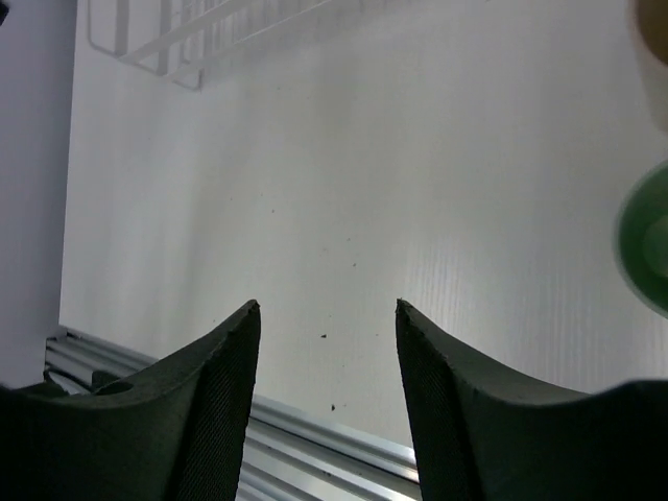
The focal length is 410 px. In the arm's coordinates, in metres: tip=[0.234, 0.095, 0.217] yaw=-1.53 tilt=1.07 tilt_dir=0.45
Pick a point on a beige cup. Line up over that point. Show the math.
Beige cup: pixel (650, 28)
Going straight down, the gripper lands at: (484, 292)
Offset right in the image ≈ 0.111 m
Offset up in the image ≈ 0.170 m
Image right, in the arm's axes = (cos(yaw), sin(yaw)) = (cos(-1.53), sin(-1.53)) = (0.041, -0.999)
Image up, in the arm's axes = (-sin(yaw), cos(yaw)) = (0.999, 0.041)
Move = offset right × image right + offset up × image up = 0.111 × (0.041, -0.999) + 0.170 × (0.999, 0.041) = (0.174, -0.104) m
Target = tip + move = (0.234, 0.095) + (0.174, -0.104) = (0.408, -0.009) m
Distance to move = √(0.174² + (-0.104)²) = 0.203 m
Lined up to begin with (within 0.02 m)? 0.203 ≥ 0.02, so no
